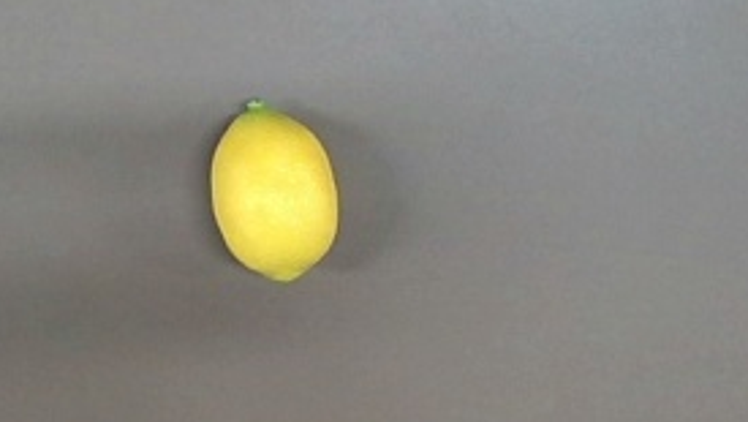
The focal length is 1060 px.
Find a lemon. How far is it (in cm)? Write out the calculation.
Position in the image: (273, 183)
Opposite edges: (273, 110), (273, 279)
Apparent size = 279 - 110 = 169 px
Real size ≈ 8.5 cm
Distance = focal length * real size / apparent size = 1060 * 8.5 / 169 = 53.3 cm
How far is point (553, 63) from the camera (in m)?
0.551
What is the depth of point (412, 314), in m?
0.577
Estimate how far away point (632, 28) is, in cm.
54.6
